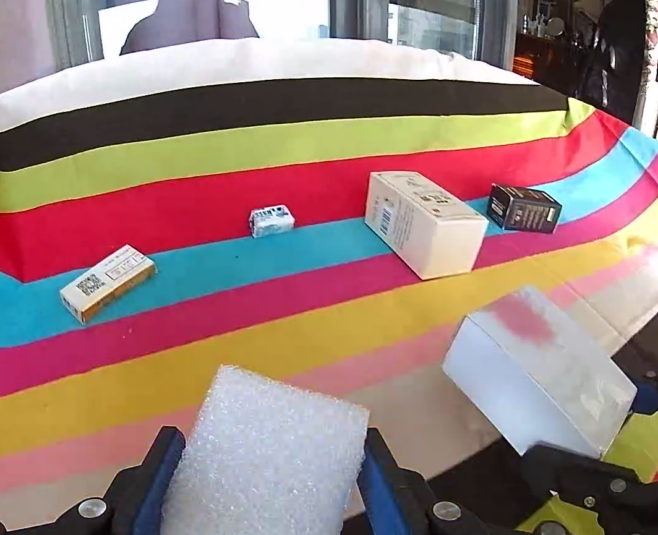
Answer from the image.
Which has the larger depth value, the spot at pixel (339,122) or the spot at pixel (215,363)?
the spot at pixel (339,122)
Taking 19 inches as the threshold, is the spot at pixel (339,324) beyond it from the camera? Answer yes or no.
no
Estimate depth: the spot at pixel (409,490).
3 inches
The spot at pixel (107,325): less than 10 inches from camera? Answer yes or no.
yes
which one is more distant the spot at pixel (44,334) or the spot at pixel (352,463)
the spot at pixel (44,334)
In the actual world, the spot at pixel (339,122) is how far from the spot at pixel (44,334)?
12 inches
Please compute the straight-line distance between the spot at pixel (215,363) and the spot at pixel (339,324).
3 inches
